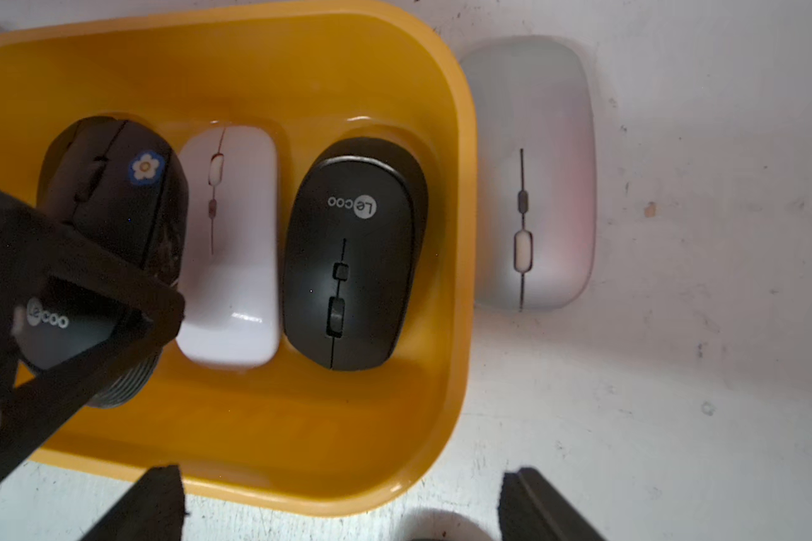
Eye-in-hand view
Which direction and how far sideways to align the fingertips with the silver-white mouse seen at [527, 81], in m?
Right by 0.076 m
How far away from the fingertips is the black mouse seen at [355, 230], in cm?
Roughly 10.2 cm
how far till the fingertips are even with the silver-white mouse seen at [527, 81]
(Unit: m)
Roughly 0.135 m
